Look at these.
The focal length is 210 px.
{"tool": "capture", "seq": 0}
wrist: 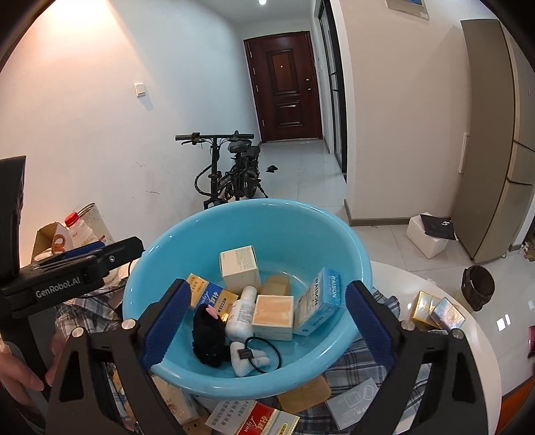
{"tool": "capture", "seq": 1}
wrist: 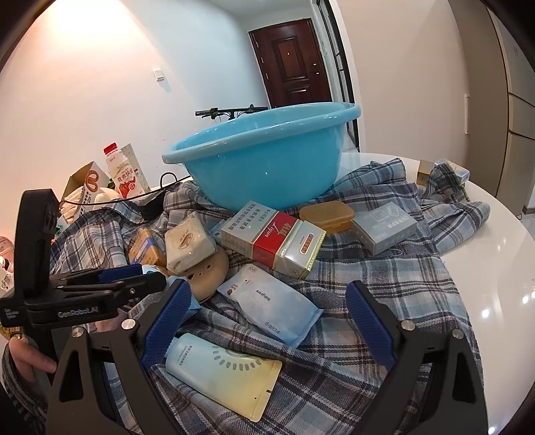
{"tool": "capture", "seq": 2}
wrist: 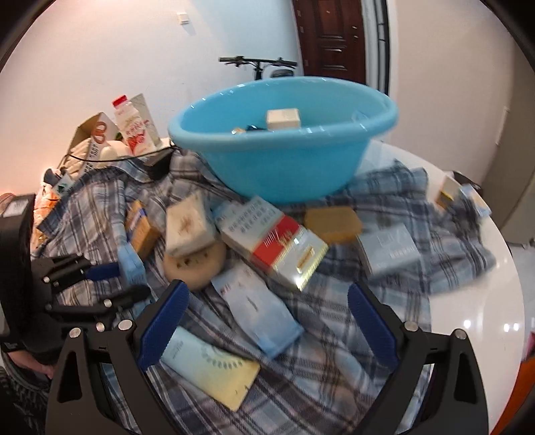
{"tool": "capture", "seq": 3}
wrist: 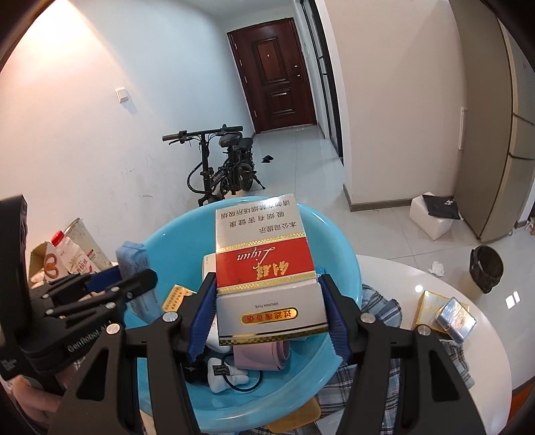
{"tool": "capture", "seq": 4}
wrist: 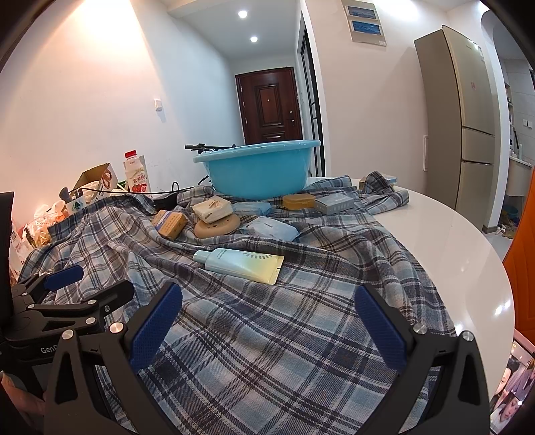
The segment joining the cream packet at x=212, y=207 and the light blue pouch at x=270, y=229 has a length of 12.1 centimeters.
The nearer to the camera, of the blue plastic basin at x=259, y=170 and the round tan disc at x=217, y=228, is the round tan disc.
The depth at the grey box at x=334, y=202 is 34.9 centimeters.
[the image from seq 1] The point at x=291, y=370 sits 12.1 centimeters from the camera.
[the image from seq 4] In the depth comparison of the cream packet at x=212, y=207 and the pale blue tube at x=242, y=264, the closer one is the pale blue tube.
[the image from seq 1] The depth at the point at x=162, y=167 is 112.6 centimeters.
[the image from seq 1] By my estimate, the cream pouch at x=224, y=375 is 12.0 centimeters from the camera.
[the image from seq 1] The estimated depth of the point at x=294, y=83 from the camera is 319.2 centimeters.
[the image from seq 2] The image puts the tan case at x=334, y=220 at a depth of 21.2 centimeters.
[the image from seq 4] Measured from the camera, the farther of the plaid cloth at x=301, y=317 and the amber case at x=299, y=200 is the amber case.
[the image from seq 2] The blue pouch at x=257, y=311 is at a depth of 16.5 centimeters.
